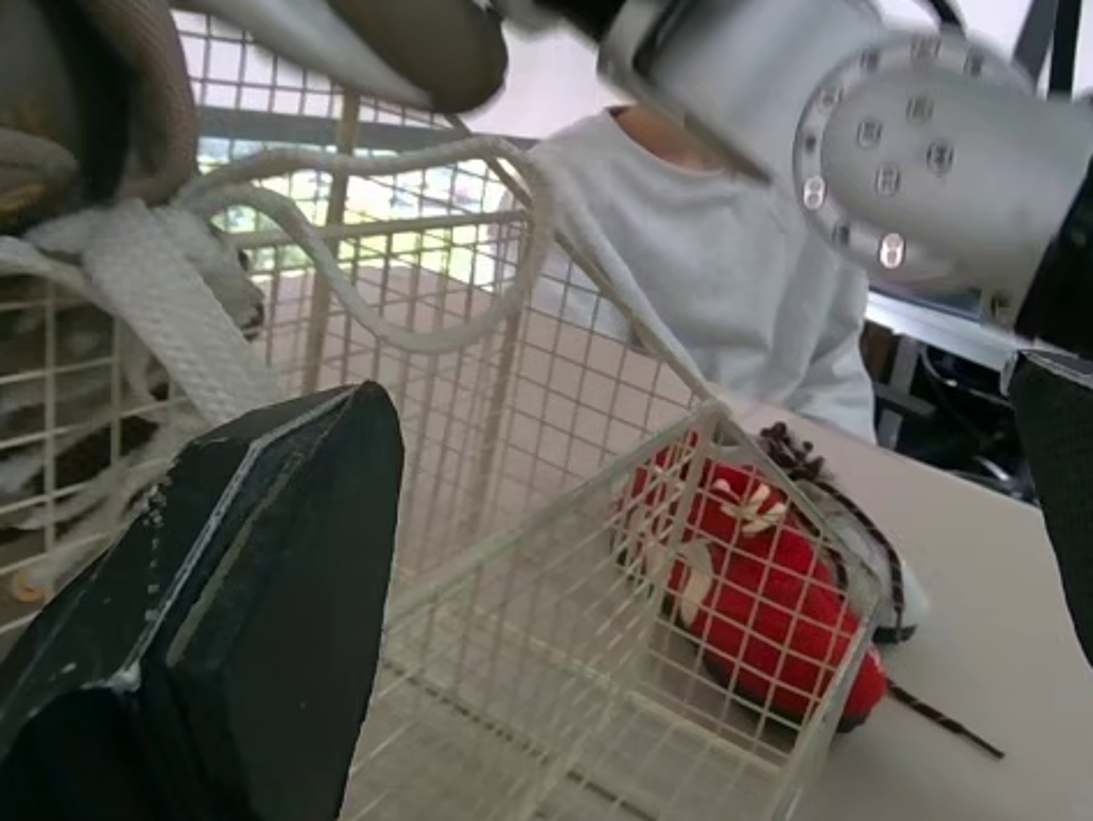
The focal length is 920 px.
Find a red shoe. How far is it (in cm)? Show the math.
Pixel: (756, 593)
Edge pixels: (680, 628), (807, 528)
Apparent size = sqrt((807 - 680)^2 + (628 - 528)^2) = 162 px
True size: about 6.9 cm
Distance = focal length * true size / apparent size = 920 * 6.9 / 162 = 39.2 cm
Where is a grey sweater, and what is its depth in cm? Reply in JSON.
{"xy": [715, 257], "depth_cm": 90.6}
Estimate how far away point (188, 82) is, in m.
0.147
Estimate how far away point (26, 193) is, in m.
0.134
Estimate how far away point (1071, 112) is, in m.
0.186
